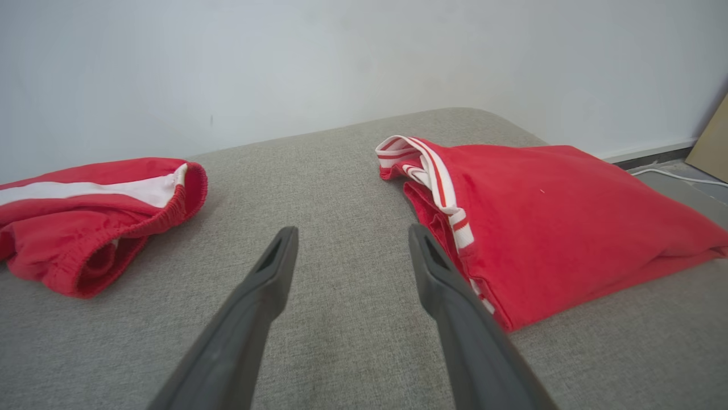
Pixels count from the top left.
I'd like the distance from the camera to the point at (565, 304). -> 5.5in
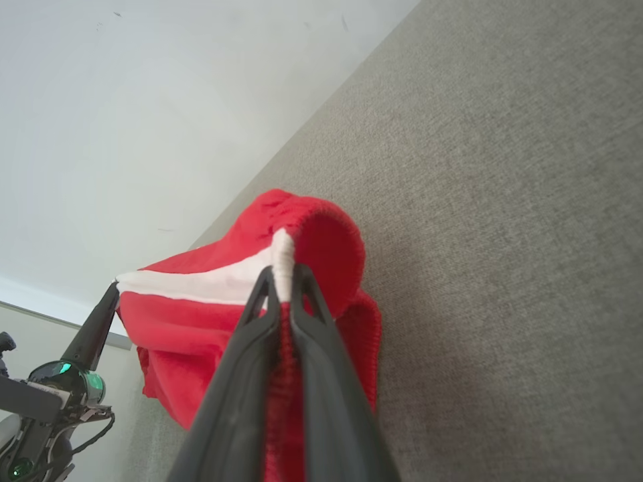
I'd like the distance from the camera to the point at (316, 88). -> 19.3in
